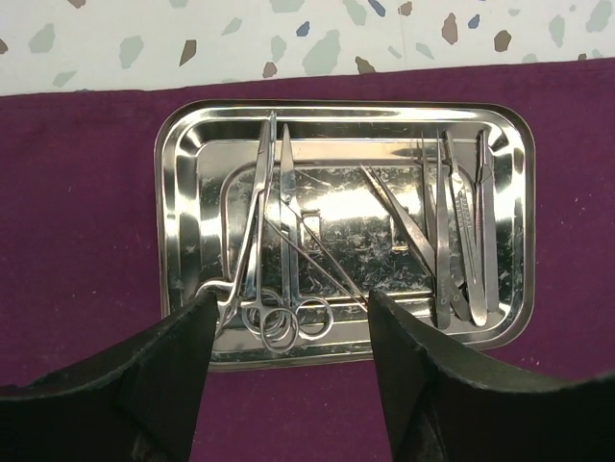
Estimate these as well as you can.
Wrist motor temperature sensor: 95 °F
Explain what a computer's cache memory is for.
Cache memory keeps frequently used data close to the processor so it can be reached faster.

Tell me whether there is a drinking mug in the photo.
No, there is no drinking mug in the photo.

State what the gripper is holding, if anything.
The gripper isn't holding anything.

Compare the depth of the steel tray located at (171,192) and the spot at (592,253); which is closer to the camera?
the steel tray located at (171,192)

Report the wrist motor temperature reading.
The wrist motor temperature reading is 95 °F.

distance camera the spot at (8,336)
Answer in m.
about 0.220 m

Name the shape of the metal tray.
Rectangular with rounded corners

